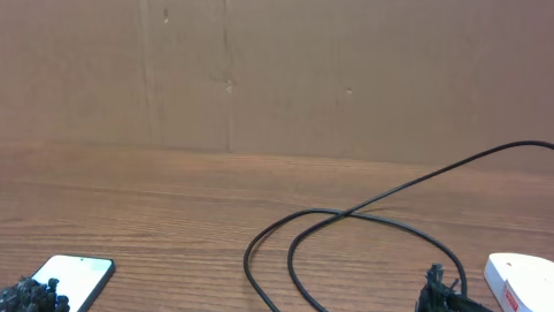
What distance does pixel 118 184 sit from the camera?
543mm

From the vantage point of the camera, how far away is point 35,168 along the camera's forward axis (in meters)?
0.588

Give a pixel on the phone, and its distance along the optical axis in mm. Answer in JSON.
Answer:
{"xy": [76, 280], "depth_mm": 343}

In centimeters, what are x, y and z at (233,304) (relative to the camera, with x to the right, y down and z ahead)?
(-4.0, 13.6, 33.7)

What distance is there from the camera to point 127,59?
62.4cm

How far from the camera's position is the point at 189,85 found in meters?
0.628

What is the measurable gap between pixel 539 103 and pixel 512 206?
0.168m

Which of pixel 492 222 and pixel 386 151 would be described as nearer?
pixel 492 222

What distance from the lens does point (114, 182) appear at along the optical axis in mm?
550

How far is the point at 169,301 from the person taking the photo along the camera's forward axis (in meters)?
0.338

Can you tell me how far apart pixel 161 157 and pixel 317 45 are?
0.319 m

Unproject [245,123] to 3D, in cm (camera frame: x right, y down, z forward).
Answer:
(-5.5, -5.5, 63.9)

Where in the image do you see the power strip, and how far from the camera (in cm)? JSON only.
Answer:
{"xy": [539, 286], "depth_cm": 29.3}

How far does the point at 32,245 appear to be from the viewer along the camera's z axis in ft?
1.321

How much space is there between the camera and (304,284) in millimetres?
365

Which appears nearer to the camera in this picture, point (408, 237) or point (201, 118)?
point (408, 237)

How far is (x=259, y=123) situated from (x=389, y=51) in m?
0.228

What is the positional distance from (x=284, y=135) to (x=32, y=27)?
48.6cm
